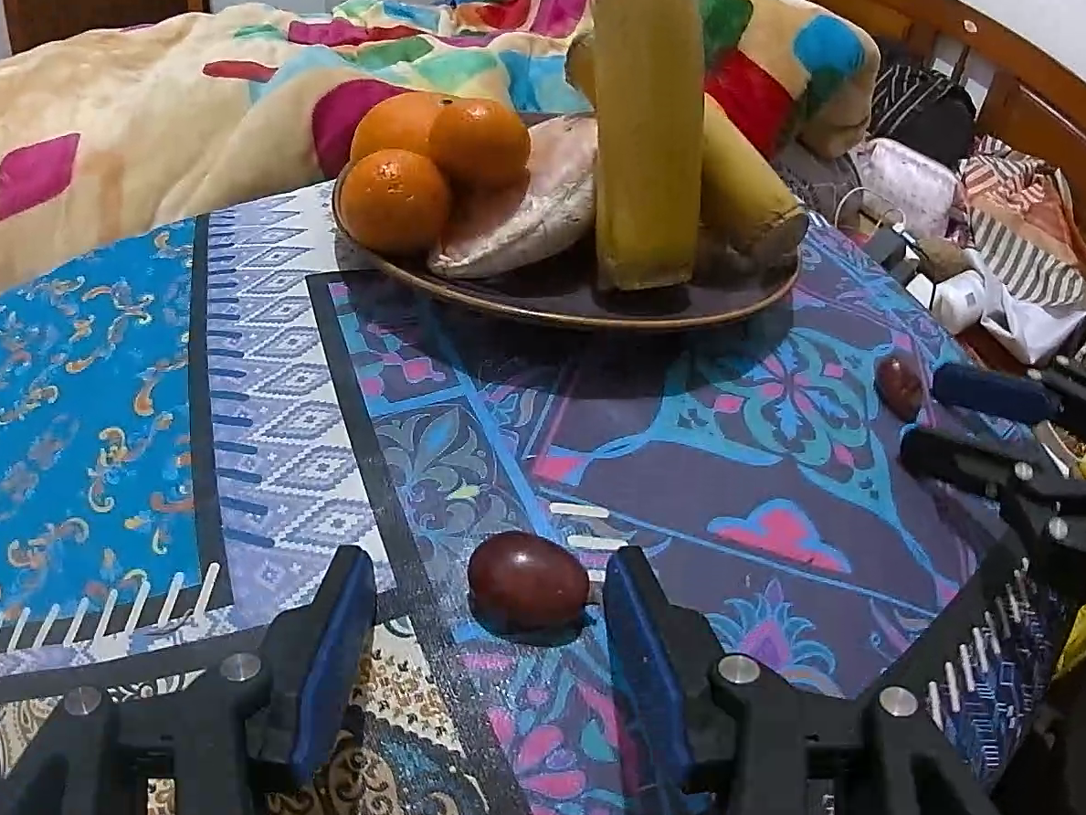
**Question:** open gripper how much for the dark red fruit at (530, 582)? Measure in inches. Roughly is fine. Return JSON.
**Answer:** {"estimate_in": 1}

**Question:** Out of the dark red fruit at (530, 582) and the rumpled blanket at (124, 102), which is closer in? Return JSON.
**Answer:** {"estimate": "dark red fruit"}

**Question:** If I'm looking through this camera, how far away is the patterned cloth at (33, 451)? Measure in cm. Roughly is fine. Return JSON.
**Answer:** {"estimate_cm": 14}

